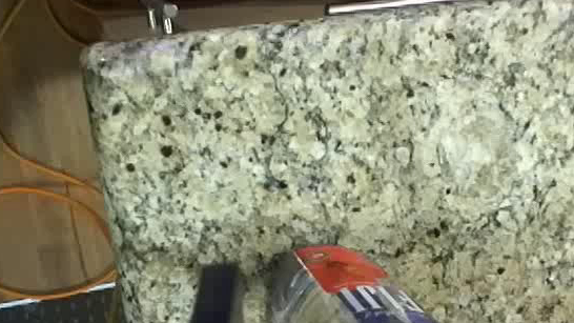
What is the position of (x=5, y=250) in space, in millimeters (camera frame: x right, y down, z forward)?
(-458, 147, 1264)

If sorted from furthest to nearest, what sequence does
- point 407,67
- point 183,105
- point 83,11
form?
point 83,11 → point 407,67 → point 183,105

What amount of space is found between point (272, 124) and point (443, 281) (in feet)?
0.528

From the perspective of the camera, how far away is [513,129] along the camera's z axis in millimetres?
492

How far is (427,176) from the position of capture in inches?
19.01

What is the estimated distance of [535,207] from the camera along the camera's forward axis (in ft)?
1.675

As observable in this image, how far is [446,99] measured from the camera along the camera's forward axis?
18.65 inches

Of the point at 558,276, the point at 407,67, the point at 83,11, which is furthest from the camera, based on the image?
the point at 83,11

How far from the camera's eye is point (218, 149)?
0.442m

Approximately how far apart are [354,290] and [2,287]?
1026 millimetres

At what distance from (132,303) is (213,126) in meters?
0.115

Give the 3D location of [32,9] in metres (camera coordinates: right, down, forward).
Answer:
(-0.381, -0.225, 1.190)

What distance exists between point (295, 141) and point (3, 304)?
0.992 meters

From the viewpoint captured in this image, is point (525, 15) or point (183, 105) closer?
point (183, 105)

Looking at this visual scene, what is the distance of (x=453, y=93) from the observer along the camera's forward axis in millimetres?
474

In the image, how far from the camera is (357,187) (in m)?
0.472

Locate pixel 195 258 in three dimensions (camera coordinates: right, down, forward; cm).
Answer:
(-5.4, 5.7, 45.4)

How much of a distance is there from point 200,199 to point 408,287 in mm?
152

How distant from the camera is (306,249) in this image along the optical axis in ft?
1.514

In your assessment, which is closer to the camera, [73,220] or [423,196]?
[423,196]

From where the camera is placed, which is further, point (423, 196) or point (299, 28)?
point (423, 196)

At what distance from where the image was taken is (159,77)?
42.4 centimetres
